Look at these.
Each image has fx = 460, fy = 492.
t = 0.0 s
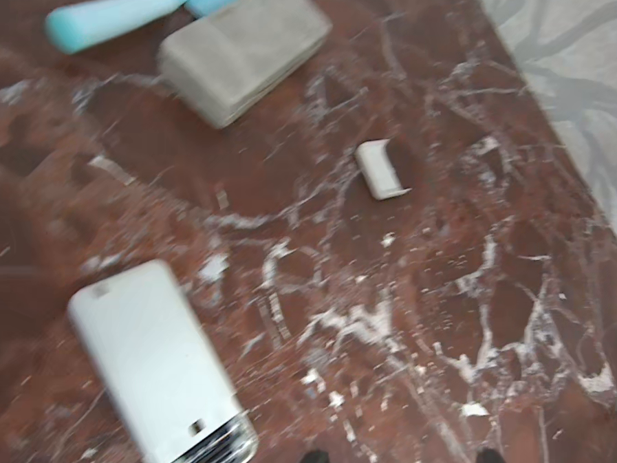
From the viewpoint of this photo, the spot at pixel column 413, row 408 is 36.4cm away.
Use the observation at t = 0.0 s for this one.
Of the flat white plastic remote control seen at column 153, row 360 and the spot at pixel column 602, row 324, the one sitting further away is the spot at pixel column 602, row 324.
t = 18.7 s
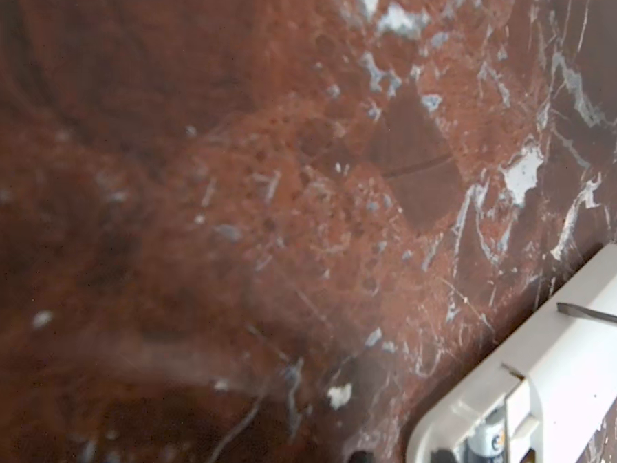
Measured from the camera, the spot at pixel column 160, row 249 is 7.1cm away.
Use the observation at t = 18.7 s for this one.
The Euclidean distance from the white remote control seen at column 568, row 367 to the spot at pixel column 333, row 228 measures 9.5cm.
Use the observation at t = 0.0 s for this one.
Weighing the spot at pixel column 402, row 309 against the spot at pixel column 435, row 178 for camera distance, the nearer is the spot at pixel column 402, row 309.
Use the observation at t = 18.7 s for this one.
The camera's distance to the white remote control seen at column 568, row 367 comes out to 13.1cm.
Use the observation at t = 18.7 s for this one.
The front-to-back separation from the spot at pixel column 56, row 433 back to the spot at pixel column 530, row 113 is 5.4cm.
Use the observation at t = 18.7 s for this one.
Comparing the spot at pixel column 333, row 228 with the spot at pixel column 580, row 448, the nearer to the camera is the spot at pixel column 333, row 228.
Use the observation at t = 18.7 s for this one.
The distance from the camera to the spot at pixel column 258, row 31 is 7.3cm.
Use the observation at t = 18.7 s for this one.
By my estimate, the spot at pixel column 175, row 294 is 7.4cm from the camera.
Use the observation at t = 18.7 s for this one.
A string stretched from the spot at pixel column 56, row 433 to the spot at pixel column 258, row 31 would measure 5.8cm.
